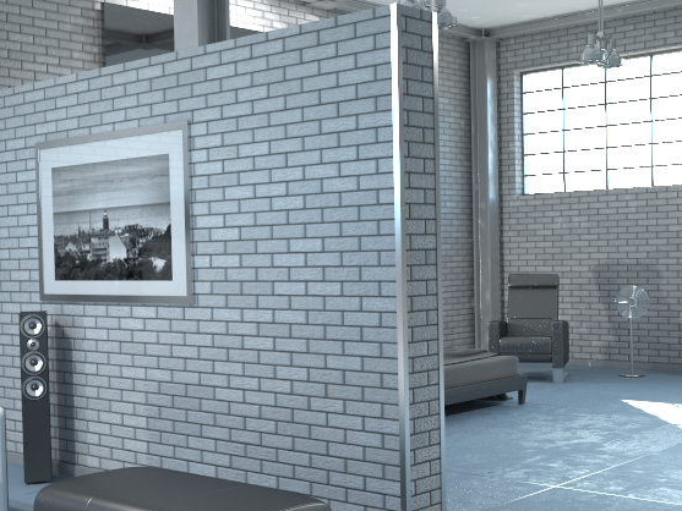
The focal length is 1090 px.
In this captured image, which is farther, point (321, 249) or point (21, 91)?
point (21, 91)

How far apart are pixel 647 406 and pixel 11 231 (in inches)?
213

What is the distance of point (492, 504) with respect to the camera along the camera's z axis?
5788 mm

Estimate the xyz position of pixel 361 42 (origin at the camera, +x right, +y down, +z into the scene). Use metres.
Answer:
(0.10, -1.00, 5.14)

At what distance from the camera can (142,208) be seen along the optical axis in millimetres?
6223

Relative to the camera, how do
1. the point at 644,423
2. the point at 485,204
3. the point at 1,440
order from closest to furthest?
the point at 1,440
the point at 644,423
the point at 485,204

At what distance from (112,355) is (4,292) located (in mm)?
1228

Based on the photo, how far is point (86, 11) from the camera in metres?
9.12

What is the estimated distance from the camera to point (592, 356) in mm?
12471

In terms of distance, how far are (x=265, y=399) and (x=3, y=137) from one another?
289 centimetres

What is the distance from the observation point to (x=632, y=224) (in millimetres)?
12126

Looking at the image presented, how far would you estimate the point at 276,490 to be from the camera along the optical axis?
4.67 metres

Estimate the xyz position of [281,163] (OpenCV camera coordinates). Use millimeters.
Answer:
(-304, -466, 5503)

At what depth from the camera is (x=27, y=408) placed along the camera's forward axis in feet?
21.4

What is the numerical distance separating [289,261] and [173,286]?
91 centimetres

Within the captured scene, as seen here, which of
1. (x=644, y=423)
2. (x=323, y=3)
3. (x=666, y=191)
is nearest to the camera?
(x=644, y=423)

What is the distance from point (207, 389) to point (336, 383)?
95cm

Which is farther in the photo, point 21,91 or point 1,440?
point 21,91

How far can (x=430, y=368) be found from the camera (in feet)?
16.9

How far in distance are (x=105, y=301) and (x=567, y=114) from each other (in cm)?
782

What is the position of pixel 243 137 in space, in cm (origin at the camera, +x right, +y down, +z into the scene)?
(-51, -62, 569)

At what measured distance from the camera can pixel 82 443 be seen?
6.69 meters

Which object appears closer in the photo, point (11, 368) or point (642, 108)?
point (11, 368)
